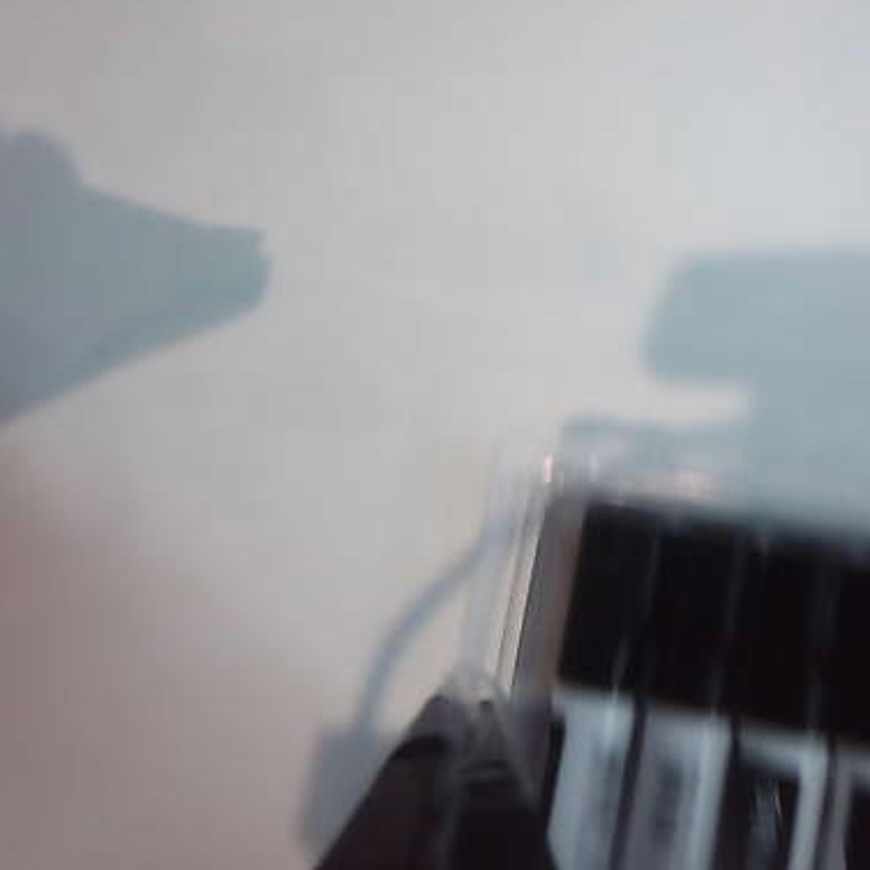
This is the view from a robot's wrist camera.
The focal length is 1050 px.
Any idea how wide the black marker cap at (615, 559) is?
~1.3 centimeters.
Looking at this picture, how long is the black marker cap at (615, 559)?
~3.0 centimeters.
